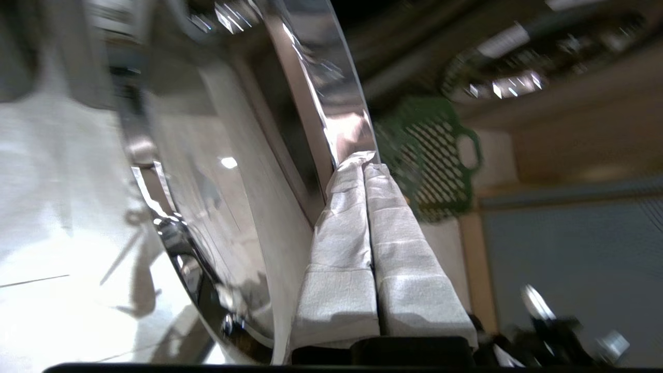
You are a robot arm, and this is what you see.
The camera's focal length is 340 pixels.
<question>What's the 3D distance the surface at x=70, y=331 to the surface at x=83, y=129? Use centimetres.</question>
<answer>47.5 cm</answer>
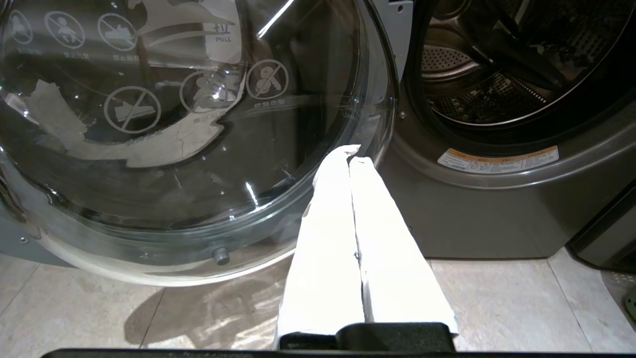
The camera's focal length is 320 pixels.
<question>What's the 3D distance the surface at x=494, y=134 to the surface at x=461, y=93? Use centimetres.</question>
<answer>37.1 cm</answer>
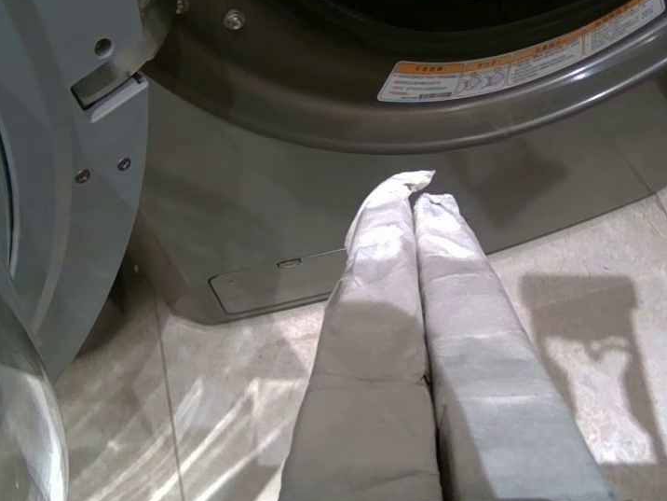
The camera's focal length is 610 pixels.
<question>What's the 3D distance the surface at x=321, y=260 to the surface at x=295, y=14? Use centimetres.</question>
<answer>30.4 cm</answer>
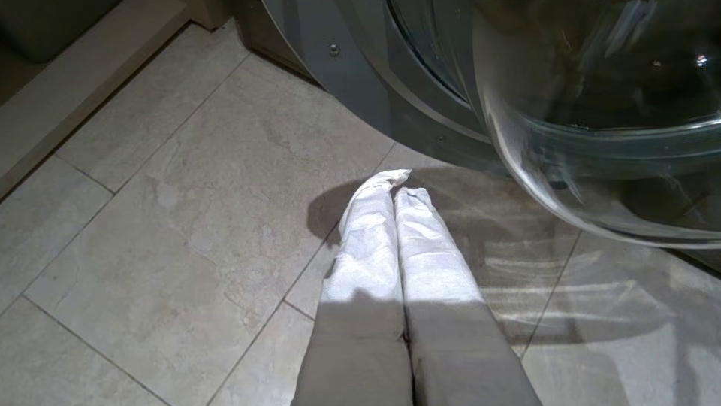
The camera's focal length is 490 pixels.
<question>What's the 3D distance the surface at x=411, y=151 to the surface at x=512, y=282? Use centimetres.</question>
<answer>28.2 cm</answer>
